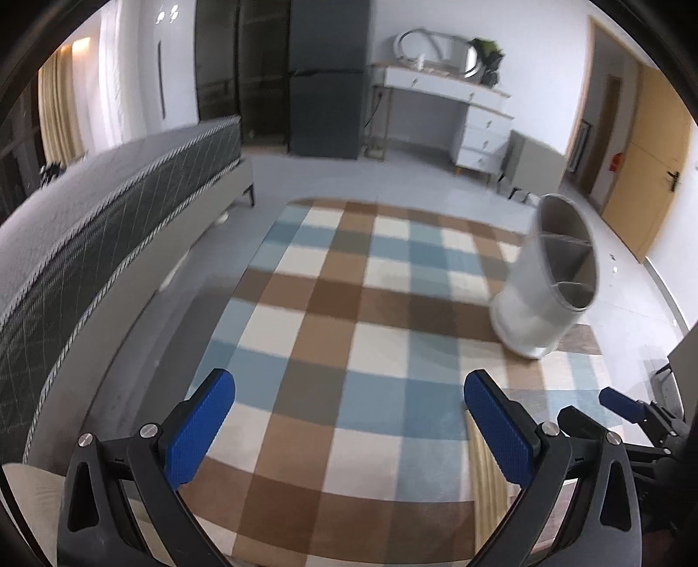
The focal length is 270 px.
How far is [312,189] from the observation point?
134.6 cm

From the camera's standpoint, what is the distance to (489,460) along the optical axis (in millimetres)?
204

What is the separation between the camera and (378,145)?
1933 millimetres

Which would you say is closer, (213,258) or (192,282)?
(192,282)

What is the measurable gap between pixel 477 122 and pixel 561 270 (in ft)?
5.614

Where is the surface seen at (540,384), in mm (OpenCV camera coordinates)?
(244, 110, 263)

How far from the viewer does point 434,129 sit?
6.121ft

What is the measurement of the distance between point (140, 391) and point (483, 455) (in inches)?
30.48

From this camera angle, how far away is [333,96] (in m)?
1.358

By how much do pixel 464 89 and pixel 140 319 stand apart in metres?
2.069

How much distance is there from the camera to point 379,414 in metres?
0.244

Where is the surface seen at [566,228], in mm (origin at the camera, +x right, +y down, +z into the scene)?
(272, -86, 244)

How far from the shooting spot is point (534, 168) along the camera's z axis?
131.4 cm

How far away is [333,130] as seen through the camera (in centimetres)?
154.7

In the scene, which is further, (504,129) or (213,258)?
(504,129)

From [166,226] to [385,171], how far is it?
1.395 meters

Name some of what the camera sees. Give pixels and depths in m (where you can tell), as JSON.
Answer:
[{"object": "dark cabinet", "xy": [323, 78], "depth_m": 1.265}, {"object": "holder", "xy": [545, 284], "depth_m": 0.221}, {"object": "grey quilted bed", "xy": [109, 244]}, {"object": "chopsticks", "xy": [487, 475], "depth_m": 0.194}, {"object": "white dresser", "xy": [475, 117], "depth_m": 1.348}]

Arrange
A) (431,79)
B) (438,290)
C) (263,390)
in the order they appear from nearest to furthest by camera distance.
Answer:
(263,390), (438,290), (431,79)
